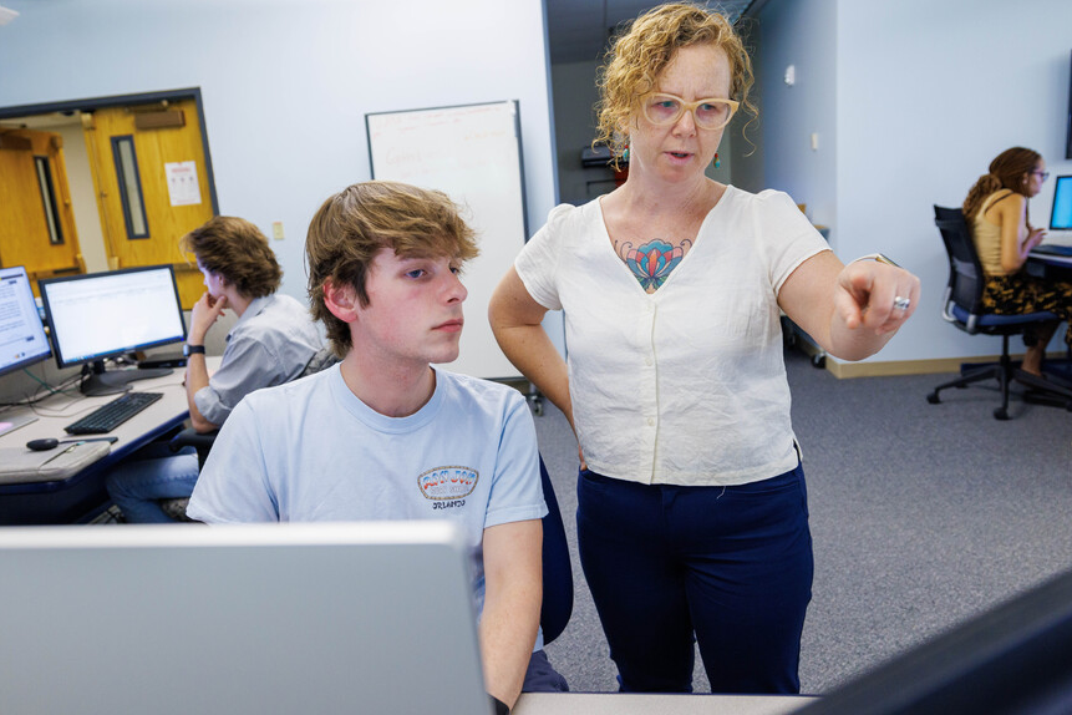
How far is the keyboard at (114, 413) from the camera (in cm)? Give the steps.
Opposite edges: (64, 430), (163, 393)
Physical size ~ 30.8 cm
Apparent size = sqrt((163 - 64)**2 + (430 - 393)**2) = 106 px
Focal length ~ 750 px
Depth = focal length * physical size / apparent size = 750 * 30.8 / 106 = 217.9 cm
